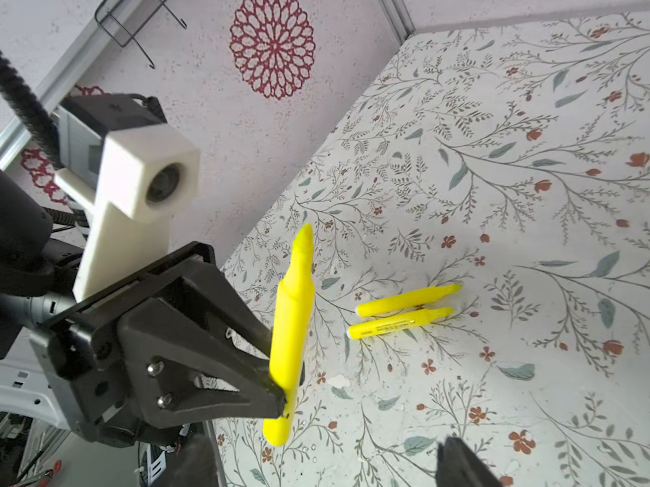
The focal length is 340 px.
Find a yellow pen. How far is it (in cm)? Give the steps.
Location: (416, 319)
Edges: (349, 333), (454, 310)
Apparent size = √((454 − 349)² + (333 − 310)²) = 107 px
Physical size ≈ 11.7 cm
Distance = focal length × physical size / apparent size = 340 × 11.7 / 107 = 37.2 cm
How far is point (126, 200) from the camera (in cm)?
12.7
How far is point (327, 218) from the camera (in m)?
0.557
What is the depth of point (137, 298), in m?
0.155
